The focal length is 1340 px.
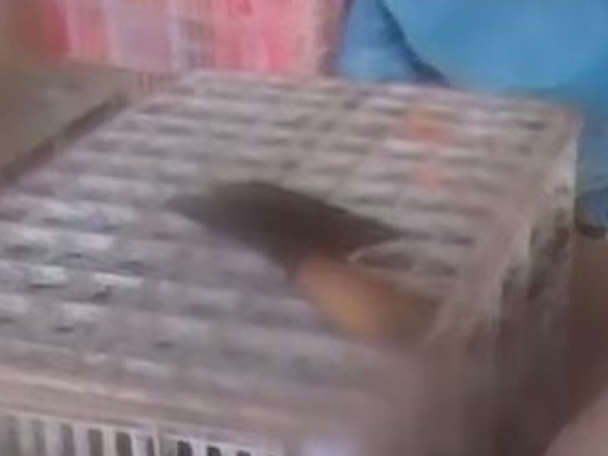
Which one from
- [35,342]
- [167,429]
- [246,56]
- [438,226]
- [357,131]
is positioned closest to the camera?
[167,429]

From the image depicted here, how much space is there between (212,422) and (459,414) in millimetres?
176

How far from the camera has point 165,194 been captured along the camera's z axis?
88.2 cm

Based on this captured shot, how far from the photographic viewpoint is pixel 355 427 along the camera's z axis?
2.125 feet

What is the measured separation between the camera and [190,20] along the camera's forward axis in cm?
171.2

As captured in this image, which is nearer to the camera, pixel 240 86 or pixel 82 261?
pixel 82 261

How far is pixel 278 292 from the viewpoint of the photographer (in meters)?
0.743

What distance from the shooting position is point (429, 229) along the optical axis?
805mm

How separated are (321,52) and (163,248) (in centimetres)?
112.3

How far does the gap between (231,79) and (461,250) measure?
33.5 centimetres

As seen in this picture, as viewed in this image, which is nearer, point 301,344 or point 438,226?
point 301,344

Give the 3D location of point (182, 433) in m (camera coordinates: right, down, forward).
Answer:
(-0.059, 0.101, 0.654)

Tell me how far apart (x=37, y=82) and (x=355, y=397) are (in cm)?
53.8

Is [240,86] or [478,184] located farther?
[240,86]

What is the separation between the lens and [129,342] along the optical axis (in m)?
0.721

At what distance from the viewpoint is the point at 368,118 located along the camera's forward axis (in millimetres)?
1008

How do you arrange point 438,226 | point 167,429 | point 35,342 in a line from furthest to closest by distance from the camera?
point 438,226, point 35,342, point 167,429

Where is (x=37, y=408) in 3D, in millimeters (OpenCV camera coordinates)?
(-136, 93, 693)

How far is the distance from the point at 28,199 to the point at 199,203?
11.1cm

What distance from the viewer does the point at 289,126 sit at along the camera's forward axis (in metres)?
0.997

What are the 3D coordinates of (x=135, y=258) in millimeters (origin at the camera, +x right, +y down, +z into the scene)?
(-98, 18, 795)

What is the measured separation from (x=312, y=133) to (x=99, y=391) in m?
0.362

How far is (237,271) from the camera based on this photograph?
30.54 inches
